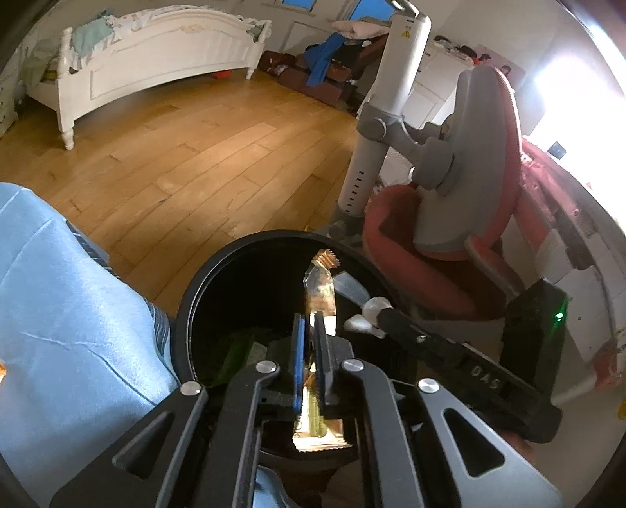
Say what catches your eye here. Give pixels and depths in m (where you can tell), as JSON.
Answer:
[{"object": "black bin", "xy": [188, 313], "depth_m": 0.204}, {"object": "red chair", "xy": [450, 219], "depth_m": 0.377}, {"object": "white bed", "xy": [157, 67]}, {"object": "wood plank floor", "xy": [196, 156], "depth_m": 0.985}, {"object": "blue cloth", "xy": [71, 332]}, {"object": "gold wrapper", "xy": [321, 289]}]

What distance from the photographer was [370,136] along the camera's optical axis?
436mm

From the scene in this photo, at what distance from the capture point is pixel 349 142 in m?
1.687

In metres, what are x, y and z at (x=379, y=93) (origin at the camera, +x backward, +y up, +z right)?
(-0.400, 0.351, 0.150)

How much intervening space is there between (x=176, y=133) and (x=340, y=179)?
3.158ft

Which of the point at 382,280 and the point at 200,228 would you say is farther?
the point at 200,228

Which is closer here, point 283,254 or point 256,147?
point 283,254

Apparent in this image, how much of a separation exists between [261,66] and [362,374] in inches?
129.76

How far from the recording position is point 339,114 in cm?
205.2

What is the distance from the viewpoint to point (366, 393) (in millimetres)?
63

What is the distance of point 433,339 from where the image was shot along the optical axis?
0.144 m

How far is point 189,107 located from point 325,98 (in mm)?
1390

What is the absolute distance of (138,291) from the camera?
587 millimetres

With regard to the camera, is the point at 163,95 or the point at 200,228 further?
the point at 163,95

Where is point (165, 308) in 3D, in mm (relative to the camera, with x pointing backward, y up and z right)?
(-601, -134, -406)

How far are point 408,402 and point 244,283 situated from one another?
0.923 feet

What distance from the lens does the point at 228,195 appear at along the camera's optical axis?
3.034 feet

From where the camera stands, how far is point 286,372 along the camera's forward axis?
0.080 metres
